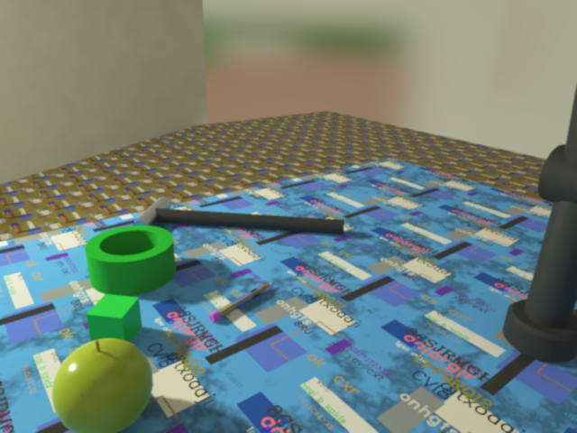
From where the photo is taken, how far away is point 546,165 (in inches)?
16.74

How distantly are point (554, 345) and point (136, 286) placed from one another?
1.552 feet

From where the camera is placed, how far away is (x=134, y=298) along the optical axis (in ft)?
1.597

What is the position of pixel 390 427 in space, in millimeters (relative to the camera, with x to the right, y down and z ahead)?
(88, 181, 384)

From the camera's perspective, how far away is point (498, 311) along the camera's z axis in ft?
1.803

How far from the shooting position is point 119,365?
0.351m

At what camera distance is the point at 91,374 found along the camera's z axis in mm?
340

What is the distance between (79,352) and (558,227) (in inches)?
17.58

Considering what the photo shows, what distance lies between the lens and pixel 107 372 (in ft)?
1.128

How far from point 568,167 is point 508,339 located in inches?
7.72

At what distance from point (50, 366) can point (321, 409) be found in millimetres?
269

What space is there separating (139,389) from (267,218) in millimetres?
416

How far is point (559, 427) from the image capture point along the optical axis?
1.277ft

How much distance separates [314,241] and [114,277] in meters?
0.308

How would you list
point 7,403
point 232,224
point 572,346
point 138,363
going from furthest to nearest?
1. point 232,224
2. point 572,346
3. point 7,403
4. point 138,363

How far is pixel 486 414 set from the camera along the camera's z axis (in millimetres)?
400

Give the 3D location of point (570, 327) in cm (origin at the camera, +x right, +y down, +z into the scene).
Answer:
(29.4, 11.5, 46.6)

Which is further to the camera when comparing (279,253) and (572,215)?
(279,253)

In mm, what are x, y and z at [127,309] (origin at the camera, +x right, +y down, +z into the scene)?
(-168, 97, 466)

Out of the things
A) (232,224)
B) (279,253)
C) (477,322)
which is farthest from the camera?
(232,224)

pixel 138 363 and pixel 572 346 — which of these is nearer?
pixel 138 363

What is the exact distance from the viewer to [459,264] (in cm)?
65.9
